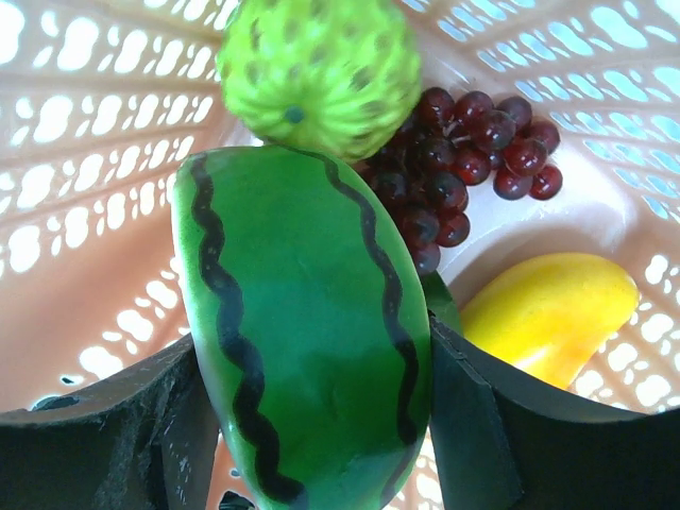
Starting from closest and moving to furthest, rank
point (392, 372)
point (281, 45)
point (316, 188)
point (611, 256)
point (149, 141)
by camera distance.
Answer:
point (392, 372)
point (316, 188)
point (281, 45)
point (149, 141)
point (611, 256)

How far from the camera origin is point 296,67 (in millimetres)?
139

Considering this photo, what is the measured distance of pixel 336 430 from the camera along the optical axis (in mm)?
88

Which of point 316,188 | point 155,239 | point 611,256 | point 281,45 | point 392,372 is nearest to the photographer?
point 392,372

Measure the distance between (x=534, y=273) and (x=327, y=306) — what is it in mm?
157

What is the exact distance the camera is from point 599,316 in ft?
0.669

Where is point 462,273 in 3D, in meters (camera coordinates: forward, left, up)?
(0.247, -0.073, -0.009)

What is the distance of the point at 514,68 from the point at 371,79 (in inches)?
3.04

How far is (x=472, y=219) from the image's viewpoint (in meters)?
0.233

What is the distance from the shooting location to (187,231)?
0.095m

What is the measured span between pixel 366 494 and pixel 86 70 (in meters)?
0.126

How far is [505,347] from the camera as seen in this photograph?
21.0 centimetres

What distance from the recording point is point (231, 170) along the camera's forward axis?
109 millimetres

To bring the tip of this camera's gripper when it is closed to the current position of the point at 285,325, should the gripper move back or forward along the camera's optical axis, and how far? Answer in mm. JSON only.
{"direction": "back", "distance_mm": 59}

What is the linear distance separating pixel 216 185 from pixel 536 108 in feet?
0.545

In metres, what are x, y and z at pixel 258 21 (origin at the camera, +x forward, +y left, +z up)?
(0.140, 0.027, 0.080)

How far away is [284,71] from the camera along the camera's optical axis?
14.0 cm

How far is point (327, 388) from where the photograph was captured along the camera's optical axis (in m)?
0.089

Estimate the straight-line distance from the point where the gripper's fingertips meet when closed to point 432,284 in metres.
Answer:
0.086

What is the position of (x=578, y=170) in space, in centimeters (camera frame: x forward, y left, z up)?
(21.8, -12.6, 4.6)

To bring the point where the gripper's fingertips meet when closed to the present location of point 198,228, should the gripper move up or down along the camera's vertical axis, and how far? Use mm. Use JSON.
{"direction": "up", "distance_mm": 27}

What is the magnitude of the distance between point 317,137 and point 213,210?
69 millimetres

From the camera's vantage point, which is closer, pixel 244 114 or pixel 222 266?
pixel 222 266

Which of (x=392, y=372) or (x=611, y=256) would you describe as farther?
(x=611, y=256)

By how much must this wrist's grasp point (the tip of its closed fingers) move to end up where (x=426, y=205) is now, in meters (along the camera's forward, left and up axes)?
(0.034, -0.042, 0.043)

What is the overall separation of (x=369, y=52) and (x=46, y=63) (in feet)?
0.301

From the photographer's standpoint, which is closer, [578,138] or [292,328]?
[292,328]
